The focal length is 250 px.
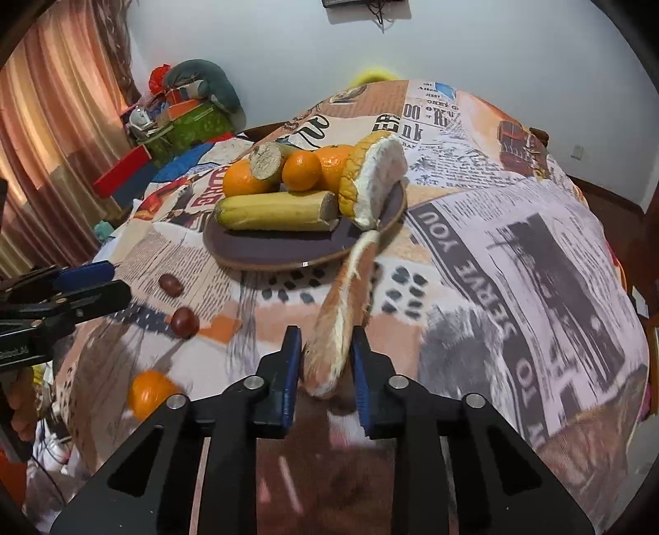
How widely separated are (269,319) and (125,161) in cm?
111.3

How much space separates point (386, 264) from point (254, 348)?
10.7 cm

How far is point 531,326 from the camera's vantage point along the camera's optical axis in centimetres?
12.3

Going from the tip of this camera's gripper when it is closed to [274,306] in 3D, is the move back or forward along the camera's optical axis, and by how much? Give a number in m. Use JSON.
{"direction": "forward", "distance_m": 0.048}

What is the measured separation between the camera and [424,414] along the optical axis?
62mm

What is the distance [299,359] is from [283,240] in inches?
5.34

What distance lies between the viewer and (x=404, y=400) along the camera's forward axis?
6.8 cm

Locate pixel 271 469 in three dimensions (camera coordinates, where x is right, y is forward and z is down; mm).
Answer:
(-26, 101, 102)

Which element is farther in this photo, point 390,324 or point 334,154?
point 334,154

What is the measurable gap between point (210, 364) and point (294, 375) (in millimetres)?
95

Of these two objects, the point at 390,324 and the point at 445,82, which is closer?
the point at 390,324

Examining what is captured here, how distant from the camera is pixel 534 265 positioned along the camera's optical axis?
0.497ft

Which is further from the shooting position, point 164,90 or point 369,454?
point 164,90

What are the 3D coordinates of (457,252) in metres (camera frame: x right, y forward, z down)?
(0.100, 0.169, -0.016)

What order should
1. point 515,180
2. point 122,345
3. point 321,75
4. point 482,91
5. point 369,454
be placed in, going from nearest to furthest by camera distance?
1. point 369,454
2. point 122,345
3. point 515,180
4. point 482,91
5. point 321,75

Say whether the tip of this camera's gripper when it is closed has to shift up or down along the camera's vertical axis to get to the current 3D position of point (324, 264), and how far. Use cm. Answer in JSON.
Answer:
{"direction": "up", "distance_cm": 4.3}

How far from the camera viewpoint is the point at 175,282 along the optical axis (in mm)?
201

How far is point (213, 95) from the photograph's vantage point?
120.6 cm

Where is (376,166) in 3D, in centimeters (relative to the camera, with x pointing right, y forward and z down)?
(4.1, 17.7, -8.0)

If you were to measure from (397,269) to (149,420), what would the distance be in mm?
164

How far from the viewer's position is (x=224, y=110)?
133.0 cm

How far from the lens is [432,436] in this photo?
53mm

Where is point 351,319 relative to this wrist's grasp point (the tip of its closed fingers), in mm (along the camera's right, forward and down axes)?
(12, -13, -15)

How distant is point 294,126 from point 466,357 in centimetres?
56.2

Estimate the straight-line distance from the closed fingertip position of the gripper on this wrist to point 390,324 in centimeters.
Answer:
4.4

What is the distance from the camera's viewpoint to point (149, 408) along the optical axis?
10.8 cm

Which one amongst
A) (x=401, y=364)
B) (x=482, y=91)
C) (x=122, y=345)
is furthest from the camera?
(x=482, y=91)
